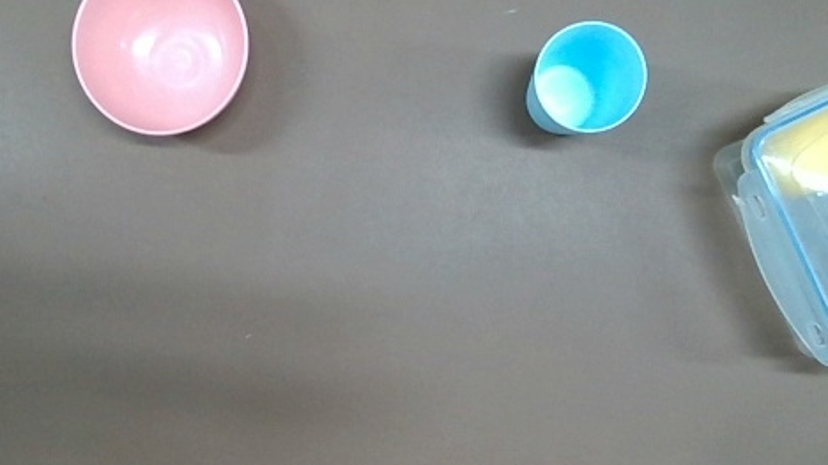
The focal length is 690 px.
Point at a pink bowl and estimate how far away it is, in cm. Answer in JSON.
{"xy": [160, 39], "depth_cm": 54.8}
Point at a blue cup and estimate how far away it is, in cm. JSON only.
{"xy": [591, 71], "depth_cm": 53.1}
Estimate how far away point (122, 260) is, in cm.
57.3
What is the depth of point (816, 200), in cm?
48.1
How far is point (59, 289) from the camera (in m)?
0.577
